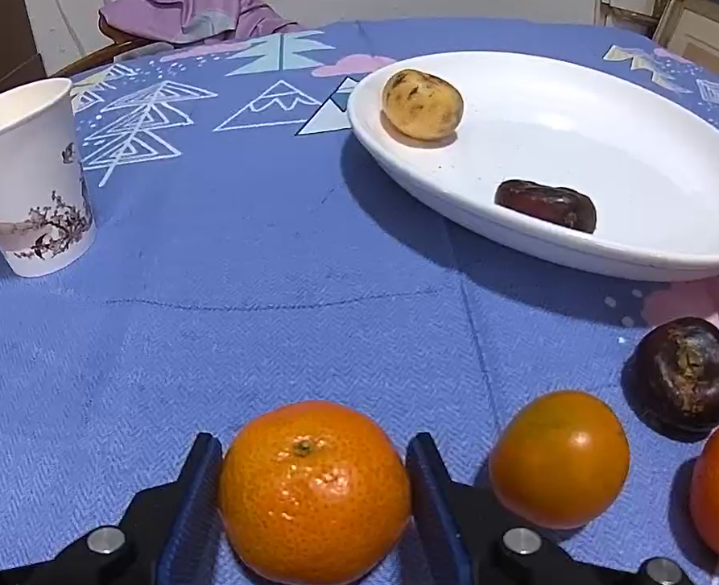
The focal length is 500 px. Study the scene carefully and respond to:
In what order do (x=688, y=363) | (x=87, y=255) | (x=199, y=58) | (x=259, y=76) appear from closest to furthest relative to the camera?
(x=688, y=363), (x=87, y=255), (x=259, y=76), (x=199, y=58)

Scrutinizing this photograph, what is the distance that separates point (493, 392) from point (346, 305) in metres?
0.07

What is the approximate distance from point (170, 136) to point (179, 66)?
17.6cm

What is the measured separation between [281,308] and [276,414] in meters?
0.08

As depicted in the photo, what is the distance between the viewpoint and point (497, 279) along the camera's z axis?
0.20 metres

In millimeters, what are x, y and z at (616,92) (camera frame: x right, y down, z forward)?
(197, -153, 318)

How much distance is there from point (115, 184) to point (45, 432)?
0.588ft

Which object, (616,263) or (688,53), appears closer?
(616,263)

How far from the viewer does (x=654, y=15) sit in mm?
1235

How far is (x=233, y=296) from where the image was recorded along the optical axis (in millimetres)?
194

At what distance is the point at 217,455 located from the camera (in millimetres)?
109

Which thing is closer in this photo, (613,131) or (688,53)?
(613,131)

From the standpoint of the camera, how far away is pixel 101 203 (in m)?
0.26

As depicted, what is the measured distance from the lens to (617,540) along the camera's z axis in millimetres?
119

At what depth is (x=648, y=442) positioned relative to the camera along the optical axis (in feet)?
0.47

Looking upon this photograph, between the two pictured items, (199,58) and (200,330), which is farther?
(199,58)

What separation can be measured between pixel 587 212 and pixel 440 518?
145mm

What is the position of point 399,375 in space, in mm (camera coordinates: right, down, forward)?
(14, 28, 166)

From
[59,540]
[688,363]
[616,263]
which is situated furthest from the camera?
[616,263]

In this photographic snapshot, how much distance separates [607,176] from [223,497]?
267 millimetres

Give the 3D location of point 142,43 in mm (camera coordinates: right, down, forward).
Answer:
(-464, -561, 922)

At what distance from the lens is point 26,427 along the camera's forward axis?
143 mm

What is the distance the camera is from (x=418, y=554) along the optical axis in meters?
0.12
